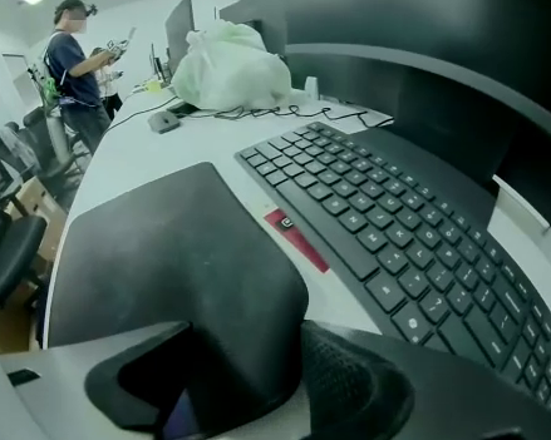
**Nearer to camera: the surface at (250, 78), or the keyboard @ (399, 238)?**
the keyboard @ (399, 238)

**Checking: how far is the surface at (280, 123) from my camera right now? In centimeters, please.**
33.0 centimeters

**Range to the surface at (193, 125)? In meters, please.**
0.361 meters

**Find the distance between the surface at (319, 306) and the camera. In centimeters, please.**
11.2 centimeters

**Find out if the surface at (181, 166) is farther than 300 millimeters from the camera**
no

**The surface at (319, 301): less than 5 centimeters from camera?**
no

